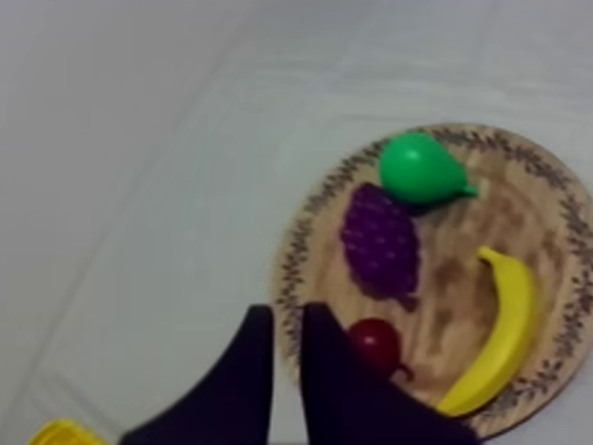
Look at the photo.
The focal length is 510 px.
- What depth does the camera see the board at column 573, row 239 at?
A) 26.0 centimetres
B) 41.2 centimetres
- B
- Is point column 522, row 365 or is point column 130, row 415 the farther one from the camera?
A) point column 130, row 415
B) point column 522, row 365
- A
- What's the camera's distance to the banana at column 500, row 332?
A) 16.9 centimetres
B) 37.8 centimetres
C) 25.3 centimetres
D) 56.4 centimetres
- B
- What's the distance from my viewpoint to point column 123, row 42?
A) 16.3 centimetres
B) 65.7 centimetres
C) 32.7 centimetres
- B
